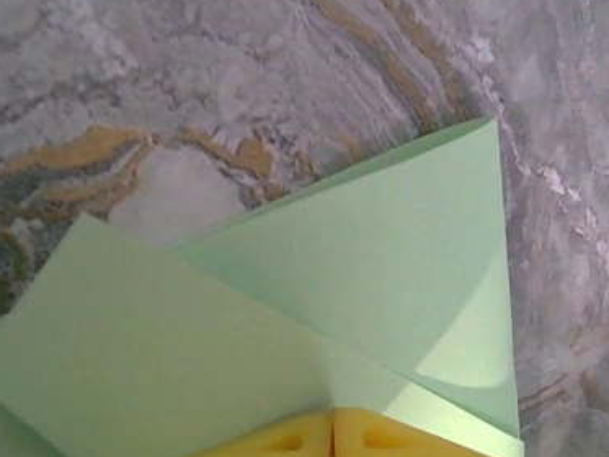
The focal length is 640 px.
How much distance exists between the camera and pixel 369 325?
0.094 m

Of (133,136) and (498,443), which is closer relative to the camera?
(133,136)

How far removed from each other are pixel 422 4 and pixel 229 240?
1.78 inches

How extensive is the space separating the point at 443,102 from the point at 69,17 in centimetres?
5.7

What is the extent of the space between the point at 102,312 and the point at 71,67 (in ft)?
0.083

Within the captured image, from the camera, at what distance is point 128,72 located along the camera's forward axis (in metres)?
0.068

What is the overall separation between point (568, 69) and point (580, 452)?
8.8cm

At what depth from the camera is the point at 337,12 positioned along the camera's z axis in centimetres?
8.3

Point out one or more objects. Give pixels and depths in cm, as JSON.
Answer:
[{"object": "paper", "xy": [342, 252], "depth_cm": 8.9}]

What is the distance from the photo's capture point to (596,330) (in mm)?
142

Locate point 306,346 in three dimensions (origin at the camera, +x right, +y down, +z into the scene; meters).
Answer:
(0.000, 0.016, 0.085)

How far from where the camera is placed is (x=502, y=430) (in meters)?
0.120

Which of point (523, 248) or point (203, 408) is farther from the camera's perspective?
point (523, 248)

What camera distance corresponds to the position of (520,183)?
0.115 metres

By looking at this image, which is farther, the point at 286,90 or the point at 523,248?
the point at 523,248

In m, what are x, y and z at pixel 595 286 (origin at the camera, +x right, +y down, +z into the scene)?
(0.063, 0.013, 0.139)

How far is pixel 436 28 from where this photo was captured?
9.5cm

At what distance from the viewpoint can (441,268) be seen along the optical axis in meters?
0.101
